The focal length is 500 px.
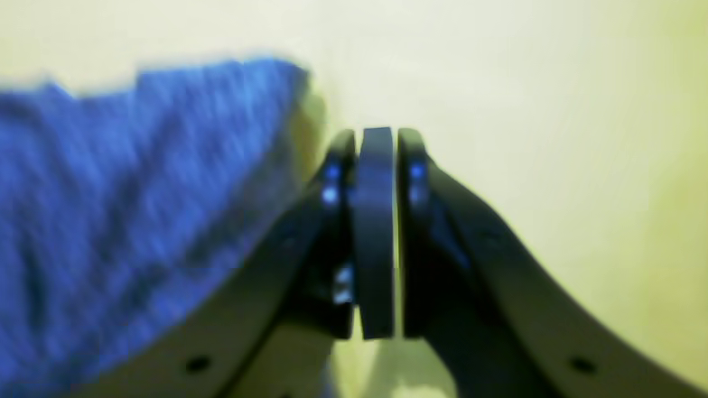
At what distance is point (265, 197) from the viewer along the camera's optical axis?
0.197 m

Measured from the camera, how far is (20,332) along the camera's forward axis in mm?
206

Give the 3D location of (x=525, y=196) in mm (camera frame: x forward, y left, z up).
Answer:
(188, -68, 1)

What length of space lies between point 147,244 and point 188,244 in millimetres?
16

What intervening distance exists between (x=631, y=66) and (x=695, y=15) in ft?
0.120

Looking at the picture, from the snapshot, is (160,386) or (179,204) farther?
(179,204)

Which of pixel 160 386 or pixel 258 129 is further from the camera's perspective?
pixel 258 129

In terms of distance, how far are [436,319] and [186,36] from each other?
0.181 m

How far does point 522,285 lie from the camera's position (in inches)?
2.86

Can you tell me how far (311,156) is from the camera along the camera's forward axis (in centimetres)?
20.5

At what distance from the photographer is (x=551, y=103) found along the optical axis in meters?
0.193

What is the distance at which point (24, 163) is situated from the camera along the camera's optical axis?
0.209 metres

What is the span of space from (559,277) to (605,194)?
1.48 inches

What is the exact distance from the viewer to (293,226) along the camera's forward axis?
9.4 centimetres

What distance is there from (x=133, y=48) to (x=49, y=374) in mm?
135

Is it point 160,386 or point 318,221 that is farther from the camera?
point 318,221

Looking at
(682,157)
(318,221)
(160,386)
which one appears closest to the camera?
(160,386)

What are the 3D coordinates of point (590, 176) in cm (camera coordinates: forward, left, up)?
(18.5, -9.3, 0.9)

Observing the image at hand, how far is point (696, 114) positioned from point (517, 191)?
8.0 cm

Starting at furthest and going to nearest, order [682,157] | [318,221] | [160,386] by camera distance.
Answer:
[682,157]
[318,221]
[160,386]

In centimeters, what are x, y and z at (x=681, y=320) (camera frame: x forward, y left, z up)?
(17.1, -12.2, -4.6)

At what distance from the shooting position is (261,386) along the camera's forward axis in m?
0.068

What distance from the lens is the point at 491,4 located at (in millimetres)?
205
